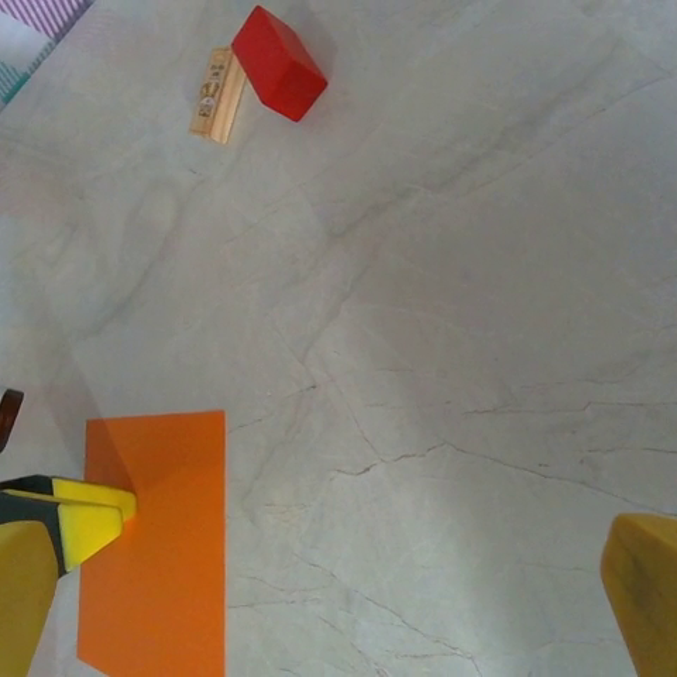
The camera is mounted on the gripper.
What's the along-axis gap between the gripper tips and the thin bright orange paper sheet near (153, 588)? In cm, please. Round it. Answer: about 20 cm
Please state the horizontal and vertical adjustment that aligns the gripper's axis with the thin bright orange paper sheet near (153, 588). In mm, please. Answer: left by 116 mm / down by 247 mm
